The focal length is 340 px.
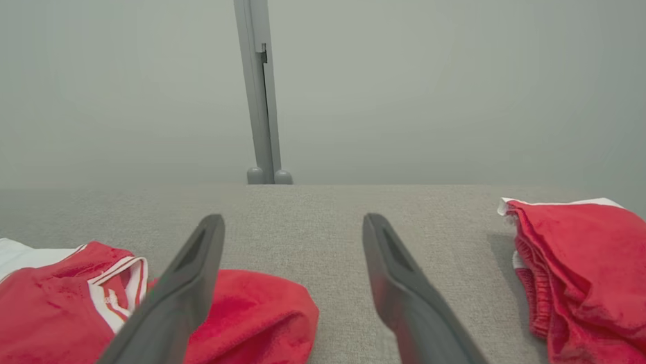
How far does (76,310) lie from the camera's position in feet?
0.659

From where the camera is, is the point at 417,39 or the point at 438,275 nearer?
the point at 438,275

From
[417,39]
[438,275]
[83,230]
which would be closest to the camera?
[438,275]

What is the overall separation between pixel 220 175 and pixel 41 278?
22.78 inches

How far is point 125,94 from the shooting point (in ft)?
2.290

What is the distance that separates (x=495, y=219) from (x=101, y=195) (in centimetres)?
49.1

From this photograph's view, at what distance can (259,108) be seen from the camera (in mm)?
712

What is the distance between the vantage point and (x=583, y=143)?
69.8 centimetres

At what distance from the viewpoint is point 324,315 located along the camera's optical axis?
26.0 centimetres

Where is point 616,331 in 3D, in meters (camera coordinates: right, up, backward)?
(0.178, -0.091, -0.217)

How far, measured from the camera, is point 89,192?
45.3cm

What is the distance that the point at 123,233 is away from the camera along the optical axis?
13.86 inches

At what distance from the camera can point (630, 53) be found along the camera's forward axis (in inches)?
24.18

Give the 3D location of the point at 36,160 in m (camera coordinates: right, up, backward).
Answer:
(-0.722, 0.055, -0.787)

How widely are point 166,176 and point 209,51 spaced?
1.037 ft

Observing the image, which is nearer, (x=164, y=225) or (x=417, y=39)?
(x=164, y=225)

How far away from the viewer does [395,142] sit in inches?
28.31

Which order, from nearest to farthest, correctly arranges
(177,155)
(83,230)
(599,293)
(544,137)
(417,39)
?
(599,293) < (83,230) < (417,39) < (544,137) < (177,155)

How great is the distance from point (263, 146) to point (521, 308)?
587 millimetres

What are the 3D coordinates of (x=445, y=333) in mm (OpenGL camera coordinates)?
(24, -30, -69)

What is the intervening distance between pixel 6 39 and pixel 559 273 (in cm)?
97.8

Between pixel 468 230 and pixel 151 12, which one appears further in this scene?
pixel 151 12

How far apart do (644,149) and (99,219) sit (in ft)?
3.077
